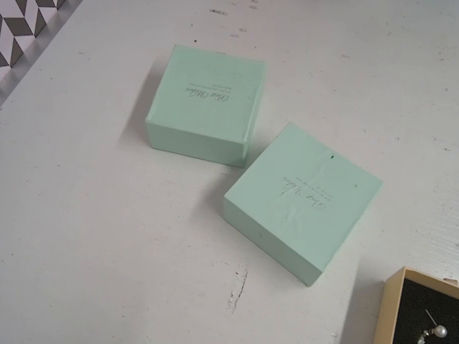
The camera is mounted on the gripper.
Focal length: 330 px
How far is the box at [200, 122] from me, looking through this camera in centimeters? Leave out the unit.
27.6
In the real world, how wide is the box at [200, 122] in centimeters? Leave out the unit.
8.7
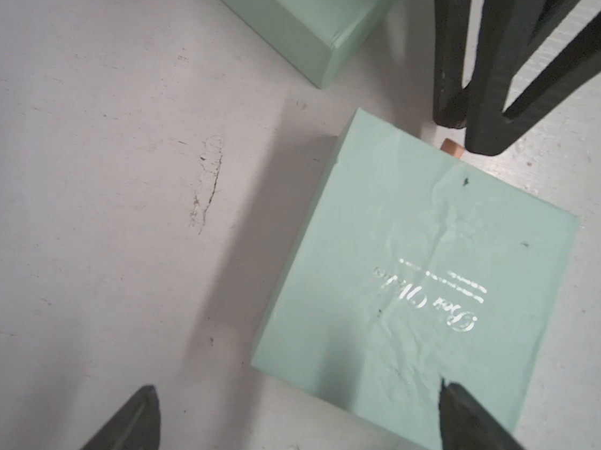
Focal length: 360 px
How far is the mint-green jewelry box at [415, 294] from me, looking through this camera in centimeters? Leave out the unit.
12.5
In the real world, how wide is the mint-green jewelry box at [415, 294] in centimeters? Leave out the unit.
9.0
